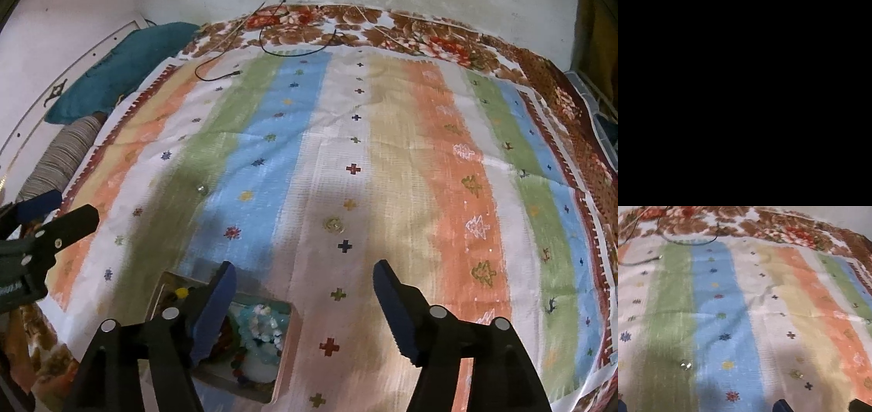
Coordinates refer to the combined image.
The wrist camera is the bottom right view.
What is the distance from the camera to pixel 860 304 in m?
0.603

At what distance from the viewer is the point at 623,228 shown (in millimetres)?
654

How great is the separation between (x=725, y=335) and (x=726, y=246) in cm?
39.2

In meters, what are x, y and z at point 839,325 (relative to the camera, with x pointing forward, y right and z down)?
(0.470, 0.253, 0.029)

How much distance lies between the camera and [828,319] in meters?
0.473

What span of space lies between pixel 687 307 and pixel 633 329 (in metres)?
0.123

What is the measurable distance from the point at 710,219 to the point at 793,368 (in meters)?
0.720

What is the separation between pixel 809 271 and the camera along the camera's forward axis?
65.2cm

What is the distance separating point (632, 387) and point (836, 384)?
37.2 cm

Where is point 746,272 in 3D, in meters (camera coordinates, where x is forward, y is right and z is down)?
(0.551, 0.008, -0.105)

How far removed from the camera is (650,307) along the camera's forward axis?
14.95 inches

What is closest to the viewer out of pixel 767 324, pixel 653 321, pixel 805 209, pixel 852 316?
pixel 653 321

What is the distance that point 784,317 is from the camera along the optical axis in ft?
1.415

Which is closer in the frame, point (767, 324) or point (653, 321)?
point (653, 321)

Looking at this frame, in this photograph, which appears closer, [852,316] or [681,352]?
[681,352]

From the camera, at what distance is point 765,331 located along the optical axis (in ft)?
1.278

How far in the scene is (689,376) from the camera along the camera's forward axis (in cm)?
28.4
